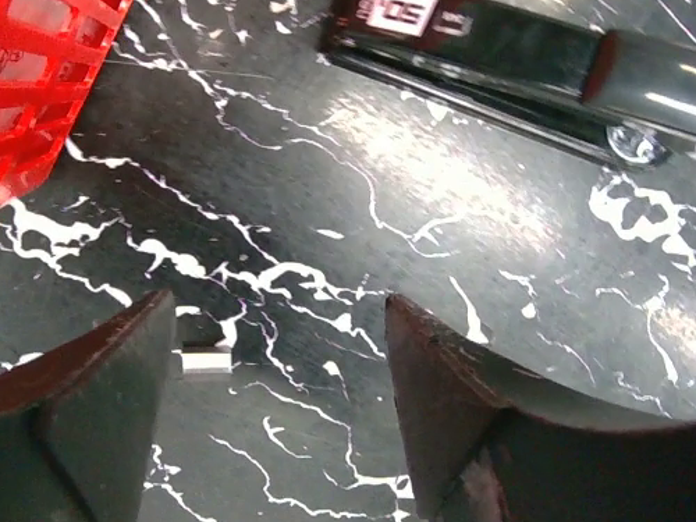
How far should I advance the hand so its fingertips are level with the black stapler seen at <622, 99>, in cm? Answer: ~5.6cm
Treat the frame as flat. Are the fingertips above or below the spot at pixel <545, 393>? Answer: above
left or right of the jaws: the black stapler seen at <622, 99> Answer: right
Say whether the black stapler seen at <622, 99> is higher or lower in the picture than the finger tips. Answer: higher
